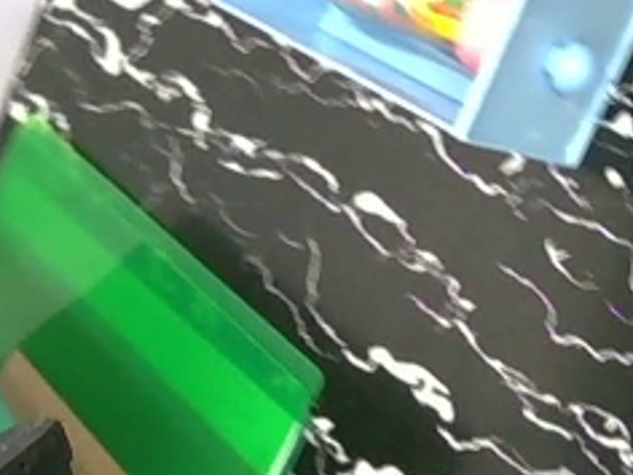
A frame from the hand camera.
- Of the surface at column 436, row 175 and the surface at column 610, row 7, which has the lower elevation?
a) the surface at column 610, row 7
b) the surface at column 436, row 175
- b
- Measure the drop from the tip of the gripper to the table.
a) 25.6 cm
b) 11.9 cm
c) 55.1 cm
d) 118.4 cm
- a
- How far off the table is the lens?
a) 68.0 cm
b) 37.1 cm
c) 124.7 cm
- b
